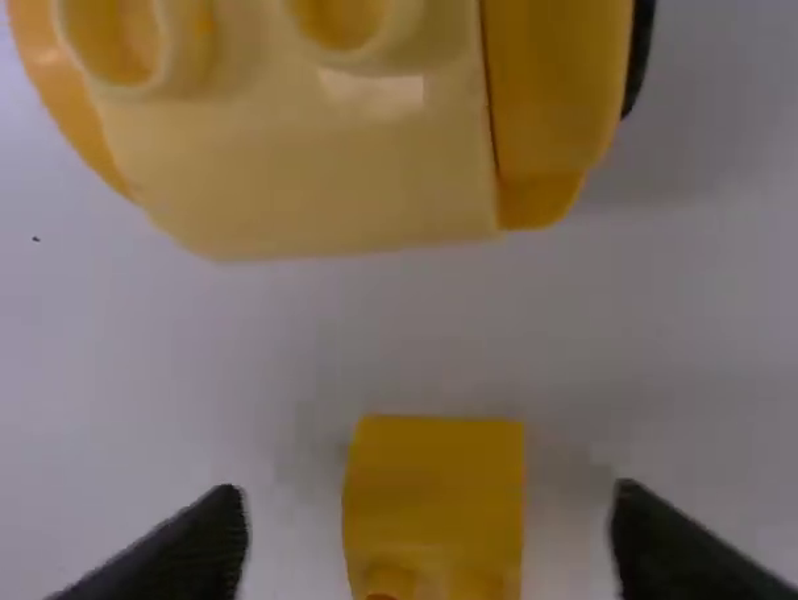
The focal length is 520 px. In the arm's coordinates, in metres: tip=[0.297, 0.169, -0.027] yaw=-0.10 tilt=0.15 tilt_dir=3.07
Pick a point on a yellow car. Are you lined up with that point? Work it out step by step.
Yellow car: pixel (318, 172)
Spot straight below the gripper: (426, 512)
Offset right in the picture ~ -0.004 m
Offset up in the picture ~ 0.065 m
Picture right, in the arm's axes = (cos(yaw), sin(yaw)) = (cos(-0.10), sin(-0.10)) = (0.995, -0.100)
Picture up, in the arm's axes = (-sin(yaw), cos(yaw)) = (0.100, 0.995)
Move = offset right * picture right + offset up * picture up = -0.004 * (0.995, -0.100) + 0.065 * (0.100, 0.995) = (0.003, 0.065) m
New position = tip + move = (0.297, 0.169) + (0.003, 0.065) = (0.300, 0.234) m
Length of the move = sqrt(0.003**2 + 0.065**2) = 0.065 m
Lined up (within 0.02 m)? 0.065 >= 0.02, so no
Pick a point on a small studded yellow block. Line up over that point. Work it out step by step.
Small studded yellow block: pixel (435, 483)
Spot straight below the gripper: (426, 512)
Offset right in the picture ~ 0.003 m
Offset up in the picture ~ 0.013 m
Picture right, in the arm's axes = (cos(yaw), sin(yaw)) = (cos(-0.10), sin(-0.10)) = (0.995, -0.100)
Picture up, in the arm's axes = (-sin(yaw), cos(yaw)) = (0.100, 0.995)
Move = offset right * picture right + offset up * picture up = 0.003 * (0.995, -0.100) + 0.013 * (0.100, 0.995) = (0.004, 0.013) m
New position = tip + move = (0.297, 0.169) + (0.004, 0.013) = (0.301, 0.182) m
Length of the move = sqrt(0.004**2 + 0.013**2) = 0.014 m
Lined up before the move (within 0.02 m)? 0.014 < 0.02, so yes
